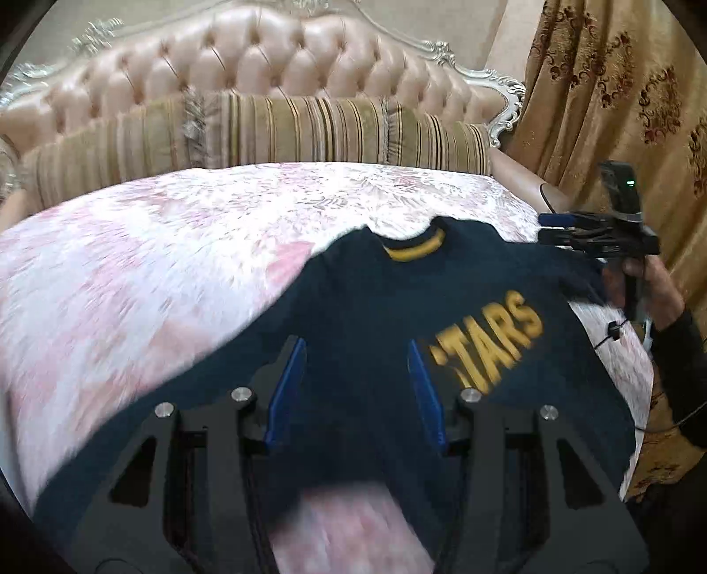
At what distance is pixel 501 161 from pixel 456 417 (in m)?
1.26

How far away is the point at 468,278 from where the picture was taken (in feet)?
0.90

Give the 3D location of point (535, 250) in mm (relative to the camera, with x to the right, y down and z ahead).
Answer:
(249, -39, 321)

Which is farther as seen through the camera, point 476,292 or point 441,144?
point 441,144

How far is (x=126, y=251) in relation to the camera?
20.9 centimetres

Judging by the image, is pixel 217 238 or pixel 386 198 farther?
pixel 386 198

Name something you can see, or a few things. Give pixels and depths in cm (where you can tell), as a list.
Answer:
- navy sweatshirt [379, 317]
- striped bolster pillows [282, 128]: 53.8 cm
- pink-and-white bedspread [146, 247]: 22.1 cm
- tufted pink headboard [264, 57]: 51.8 cm
- mustard lettering [486, 341]

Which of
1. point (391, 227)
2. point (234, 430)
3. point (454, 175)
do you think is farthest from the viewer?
point (454, 175)

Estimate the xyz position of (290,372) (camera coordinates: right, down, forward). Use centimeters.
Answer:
(-2.6, 3.6, 9.7)

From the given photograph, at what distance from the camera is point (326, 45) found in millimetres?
582

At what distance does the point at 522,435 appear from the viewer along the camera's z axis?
0.204 ft

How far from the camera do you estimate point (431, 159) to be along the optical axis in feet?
2.63

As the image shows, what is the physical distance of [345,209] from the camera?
1.138 feet

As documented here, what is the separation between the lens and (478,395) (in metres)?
0.08

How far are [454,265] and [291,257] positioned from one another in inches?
6.90

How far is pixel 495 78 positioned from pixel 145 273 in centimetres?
152.3

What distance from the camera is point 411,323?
221 mm

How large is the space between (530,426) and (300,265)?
23.5 cm
